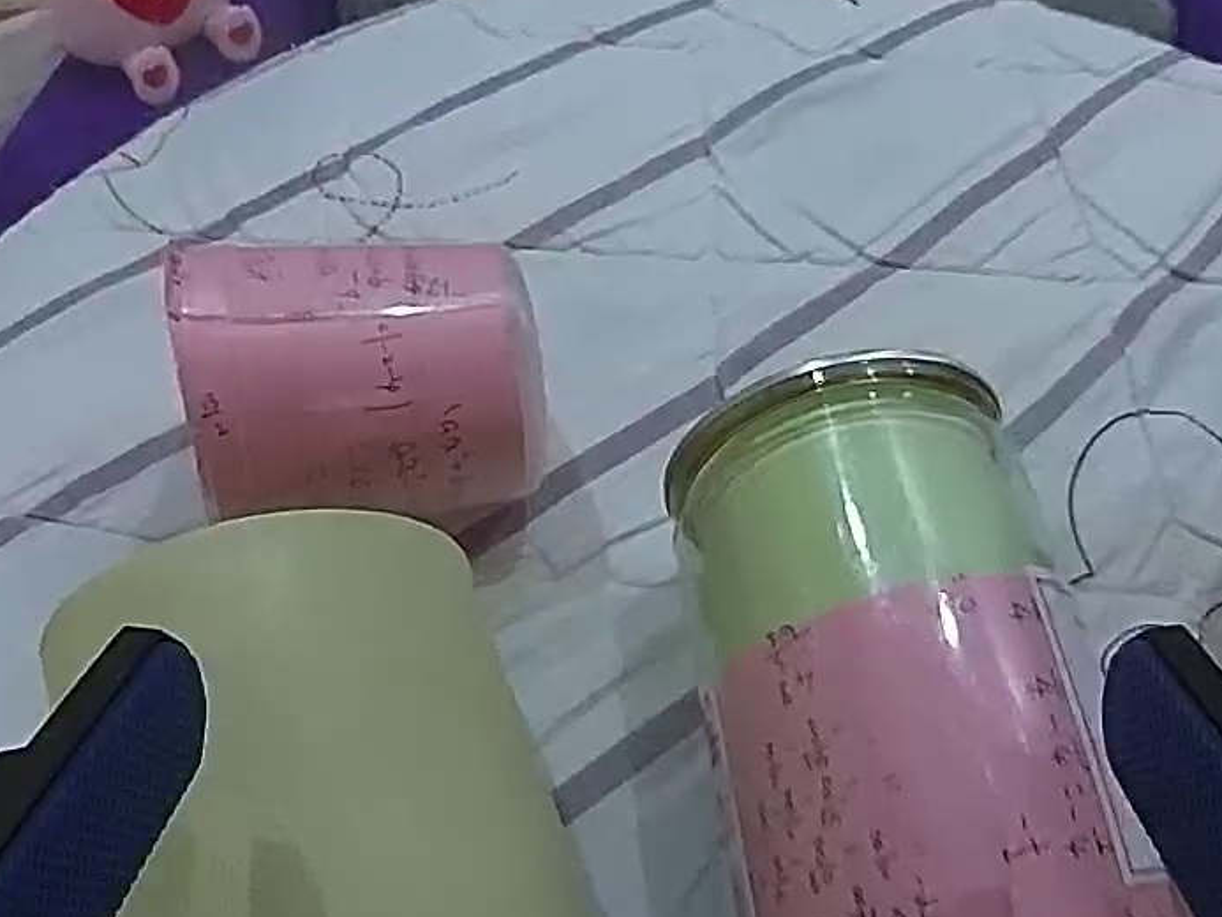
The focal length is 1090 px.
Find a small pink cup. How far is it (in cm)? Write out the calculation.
Position in the image: (353, 381)
Edges: (178, 387), (541, 390)
Span in the image = sqrt((541 - 178)^2 + (390 - 387)^2) = 363 px
Actual span ≈ 6.9 cm
Distance from the camera = focal length * actual span / span in the image = 1090 * 6.9 / 363 = 20.7 cm
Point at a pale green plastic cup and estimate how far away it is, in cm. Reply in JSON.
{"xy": [353, 893], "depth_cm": 12.3}
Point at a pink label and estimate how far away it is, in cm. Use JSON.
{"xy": [916, 787], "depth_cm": 13.7}
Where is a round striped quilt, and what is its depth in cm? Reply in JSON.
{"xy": [845, 152], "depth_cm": 31.7}
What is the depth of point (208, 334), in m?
0.186
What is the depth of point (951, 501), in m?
0.169
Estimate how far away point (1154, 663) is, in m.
0.100
